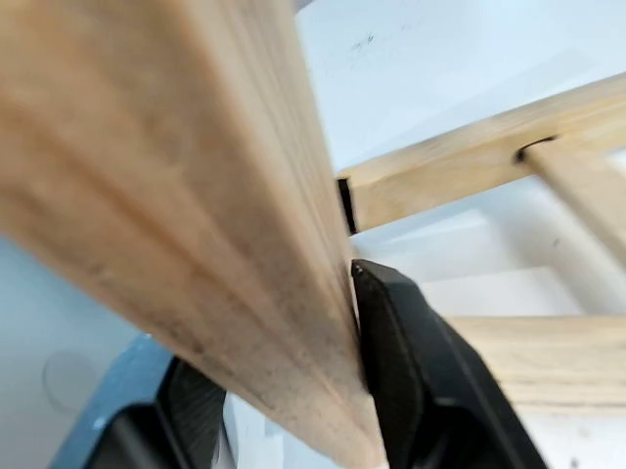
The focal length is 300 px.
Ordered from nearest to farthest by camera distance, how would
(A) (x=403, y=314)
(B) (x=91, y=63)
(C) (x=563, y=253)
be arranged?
(B) (x=91, y=63) < (A) (x=403, y=314) < (C) (x=563, y=253)

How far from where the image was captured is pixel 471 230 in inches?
7.24

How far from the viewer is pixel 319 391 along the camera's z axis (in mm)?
72

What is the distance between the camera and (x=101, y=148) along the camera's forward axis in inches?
1.50

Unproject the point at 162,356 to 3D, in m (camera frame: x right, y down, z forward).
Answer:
(-0.029, 0.021, 0.060)

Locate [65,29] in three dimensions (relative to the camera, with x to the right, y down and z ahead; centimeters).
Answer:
(-2.8, -2.5, 3.3)

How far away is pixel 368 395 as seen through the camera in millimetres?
82

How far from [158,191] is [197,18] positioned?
0.024m

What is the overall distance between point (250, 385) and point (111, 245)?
39mm

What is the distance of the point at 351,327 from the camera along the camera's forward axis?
0.075m

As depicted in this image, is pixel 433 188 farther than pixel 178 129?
Yes

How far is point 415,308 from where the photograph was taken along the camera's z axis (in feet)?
0.214

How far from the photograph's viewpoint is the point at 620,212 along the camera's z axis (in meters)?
0.123

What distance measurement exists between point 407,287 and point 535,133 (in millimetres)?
154

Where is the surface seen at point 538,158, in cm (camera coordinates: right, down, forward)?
(12.2, -4.9, 15.7)

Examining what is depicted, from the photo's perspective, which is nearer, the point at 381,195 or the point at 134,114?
the point at 134,114

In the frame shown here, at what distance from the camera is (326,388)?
0.236ft

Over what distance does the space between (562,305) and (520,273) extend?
24 millimetres

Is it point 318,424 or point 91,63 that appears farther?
point 318,424

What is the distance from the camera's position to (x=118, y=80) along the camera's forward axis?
0.120 feet

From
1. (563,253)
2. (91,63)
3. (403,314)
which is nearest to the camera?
(91,63)

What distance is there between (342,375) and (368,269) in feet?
0.093

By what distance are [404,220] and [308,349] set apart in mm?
170
